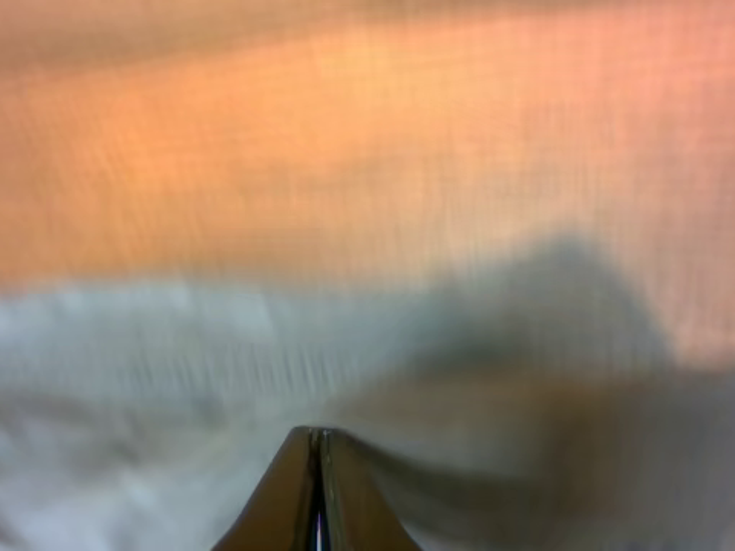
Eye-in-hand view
Question: Tell me the distance from the viewpoint to the point at column 225, row 136. Report lengths in cm. Round it.
Answer: 22 cm

Question: What's the distance to the point at column 343, row 475 from the camera position? Report lengths in cm. Round it.
Answer: 7 cm

Question: I'm wondering how far the point at column 432, row 236 is from the point at column 409, row 230. Report lengths in cm. Round it.
Answer: 1 cm

Question: Say how far the point at column 521, row 355 is from the point at column 718, row 283. Report lengths in cm. Round it.
Answer: 6 cm

Question: Which is farther away in this picture, the point at column 279, row 164 or the point at column 718, row 283?
Answer: the point at column 279, row 164

Question: How far from the point at column 279, row 164 is the point at column 343, row 475? Report lengths in cm. Round it.
Answer: 16 cm

